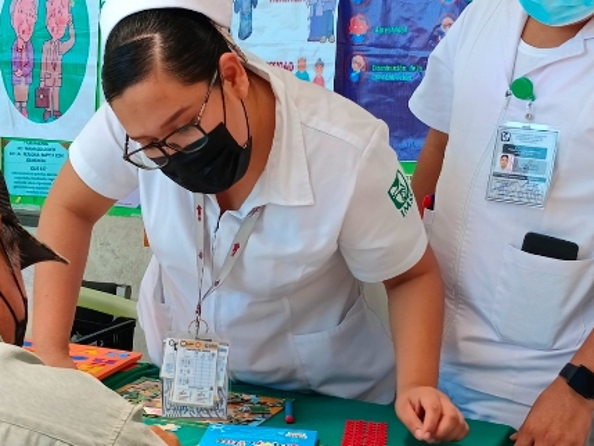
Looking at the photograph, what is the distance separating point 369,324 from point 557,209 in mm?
395

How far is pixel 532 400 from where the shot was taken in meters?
1.94

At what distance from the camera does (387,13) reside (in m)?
3.07

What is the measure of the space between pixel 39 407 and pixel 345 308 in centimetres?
115

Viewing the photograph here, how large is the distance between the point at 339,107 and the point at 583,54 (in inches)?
17.5

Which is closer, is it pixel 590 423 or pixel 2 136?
pixel 590 423

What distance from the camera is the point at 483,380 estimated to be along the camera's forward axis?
6.51 ft

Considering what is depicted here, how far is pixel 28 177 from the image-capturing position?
354 centimetres

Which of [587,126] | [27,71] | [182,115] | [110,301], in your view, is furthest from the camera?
[27,71]

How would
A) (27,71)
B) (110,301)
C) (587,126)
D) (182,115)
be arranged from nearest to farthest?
(182,115), (587,126), (110,301), (27,71)

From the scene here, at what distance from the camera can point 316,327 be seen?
1873 millimetres

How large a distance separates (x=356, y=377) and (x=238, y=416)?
30 centimetres

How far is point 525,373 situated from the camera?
1.94m

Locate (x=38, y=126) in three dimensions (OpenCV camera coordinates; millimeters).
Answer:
(-900, -336, 3511)

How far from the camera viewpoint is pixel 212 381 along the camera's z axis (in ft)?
5.55

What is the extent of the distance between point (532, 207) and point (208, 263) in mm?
586

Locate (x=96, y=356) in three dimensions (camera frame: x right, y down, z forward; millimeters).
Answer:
(-398, 266, 2014)

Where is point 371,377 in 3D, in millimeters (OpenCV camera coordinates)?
(140, 292, 1967)

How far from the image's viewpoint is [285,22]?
3.18 meters

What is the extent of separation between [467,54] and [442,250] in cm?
38

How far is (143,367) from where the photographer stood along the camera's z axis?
6.63 ft

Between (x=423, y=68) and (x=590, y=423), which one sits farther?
(x=423, y=68)

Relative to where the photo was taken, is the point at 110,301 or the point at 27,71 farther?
the point at 27,71
